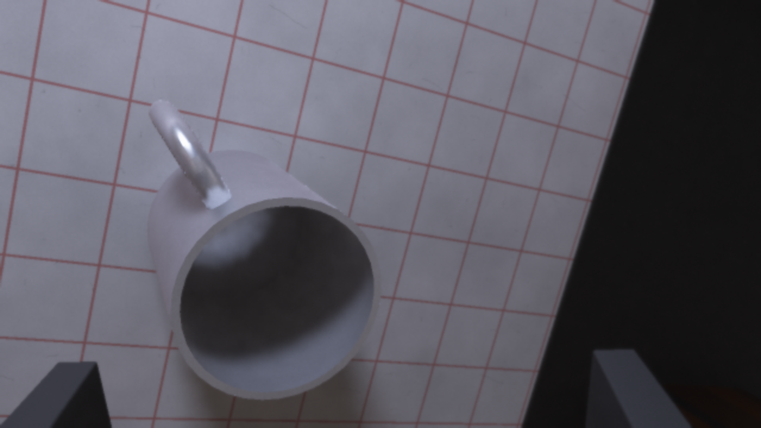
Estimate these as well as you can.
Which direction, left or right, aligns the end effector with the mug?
left

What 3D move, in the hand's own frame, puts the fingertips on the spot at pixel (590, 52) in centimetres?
right: 12.4 / up: 2.4 / forward: 28.8

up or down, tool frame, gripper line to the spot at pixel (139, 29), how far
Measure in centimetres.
up: 4.7

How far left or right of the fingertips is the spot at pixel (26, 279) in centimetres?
left: 15.1

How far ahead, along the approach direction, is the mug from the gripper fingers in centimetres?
19.4

